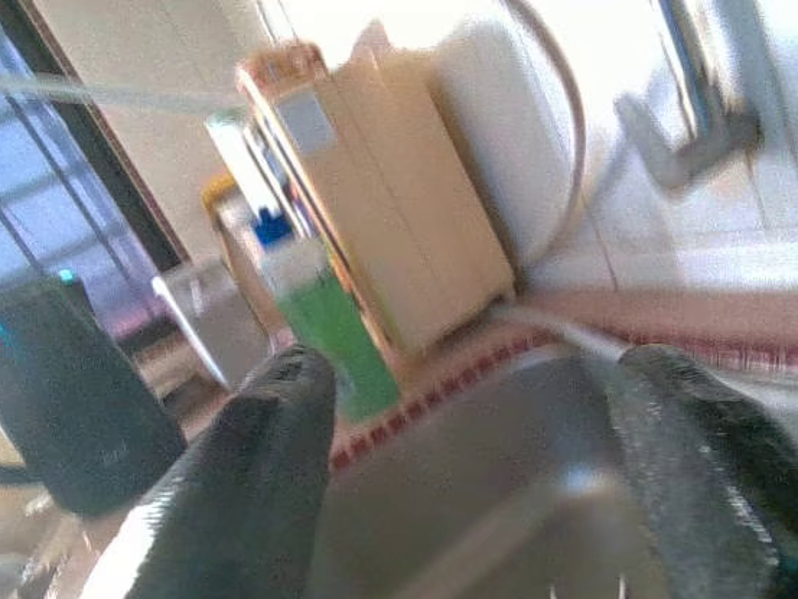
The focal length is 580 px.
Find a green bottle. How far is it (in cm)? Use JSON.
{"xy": [319, 311], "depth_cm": 48.1}
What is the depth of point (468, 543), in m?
0.503
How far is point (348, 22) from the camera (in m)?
0.682
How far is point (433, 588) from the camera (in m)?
0.486
